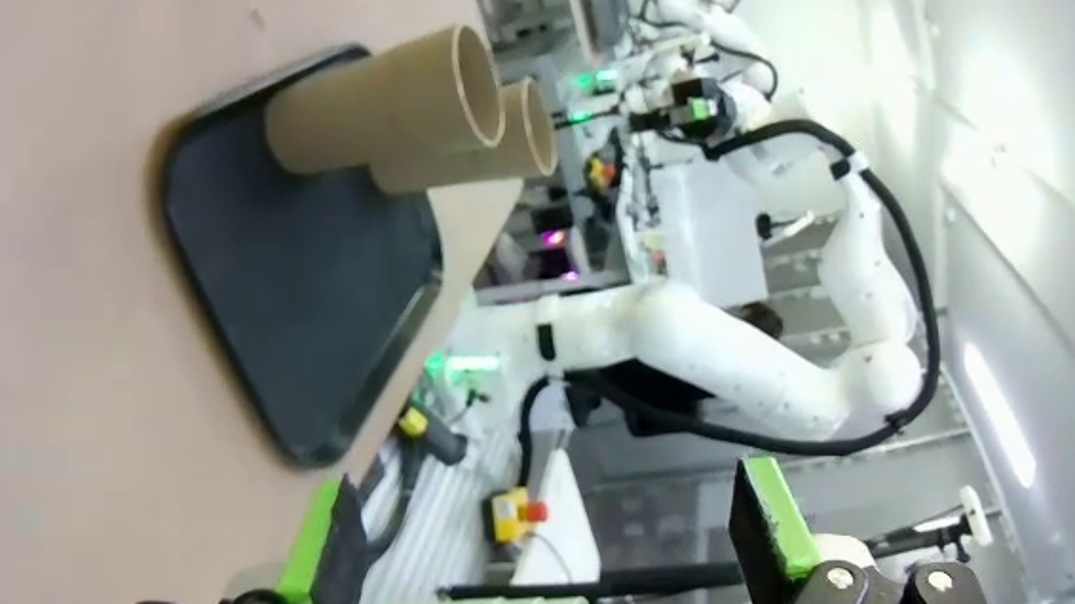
The estimate for the length of the cup at x=424, y=99 is 6.8 in.
Width-wise, the cup at x=424, y=99 comes in at 2.8 in.
